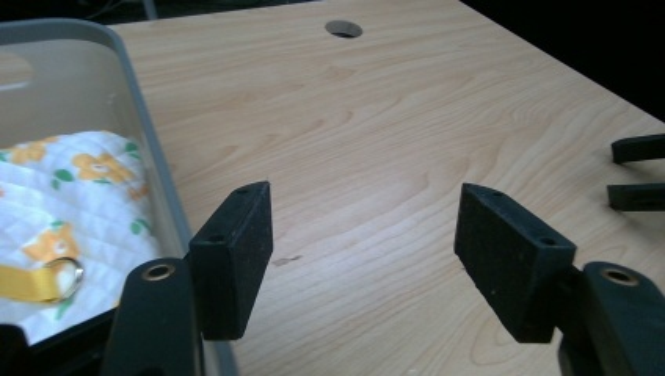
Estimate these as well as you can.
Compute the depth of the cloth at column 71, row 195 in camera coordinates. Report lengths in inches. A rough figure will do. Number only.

7

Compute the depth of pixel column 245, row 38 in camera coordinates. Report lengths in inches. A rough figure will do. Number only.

16

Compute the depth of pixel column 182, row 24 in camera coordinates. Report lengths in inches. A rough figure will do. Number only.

16

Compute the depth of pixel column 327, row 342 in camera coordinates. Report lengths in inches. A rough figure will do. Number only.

8

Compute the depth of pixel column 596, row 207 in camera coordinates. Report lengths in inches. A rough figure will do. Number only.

12

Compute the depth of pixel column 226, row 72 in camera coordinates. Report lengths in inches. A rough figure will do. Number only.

14

